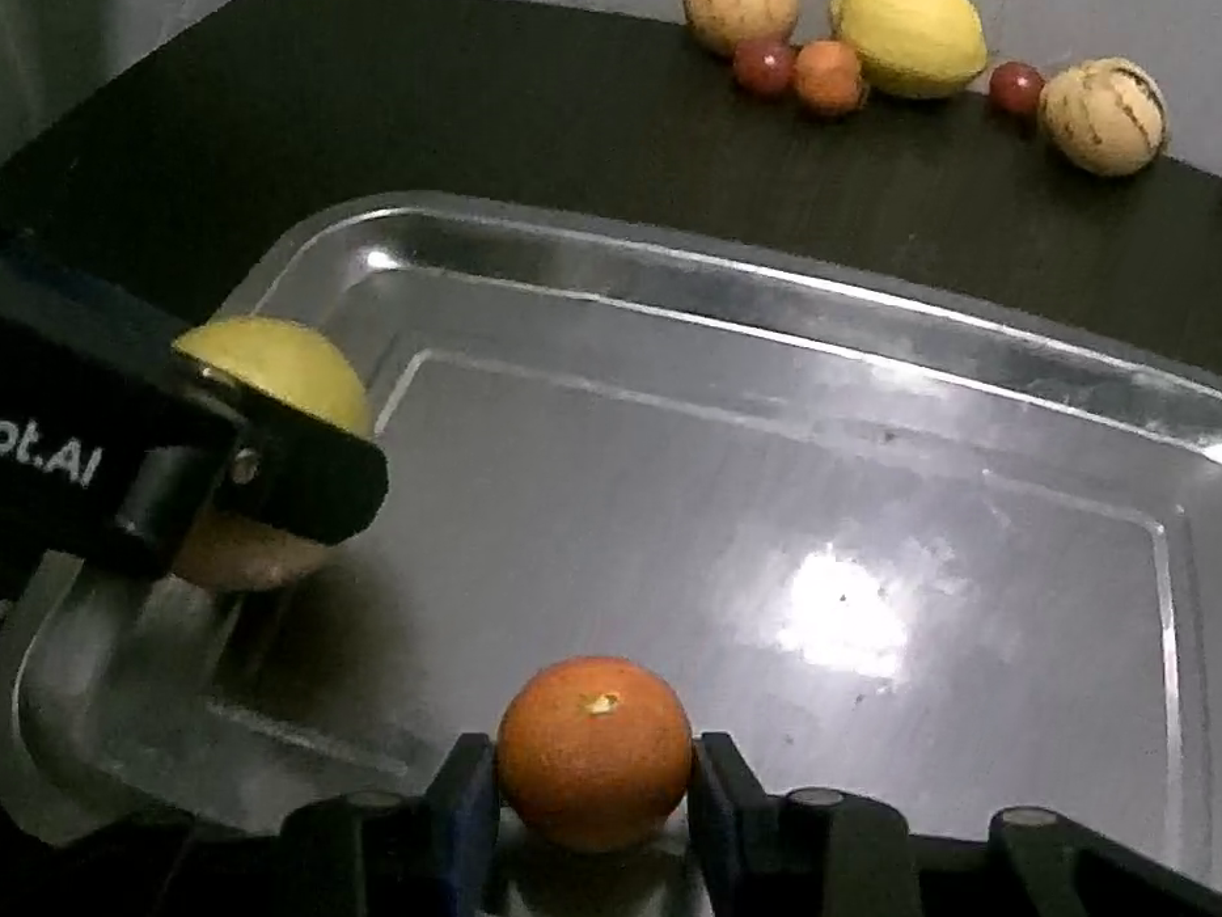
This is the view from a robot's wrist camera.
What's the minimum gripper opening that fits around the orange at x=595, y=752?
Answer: That'd be about 3.0 cm.
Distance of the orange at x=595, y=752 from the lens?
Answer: I'd say 14.0 cm.
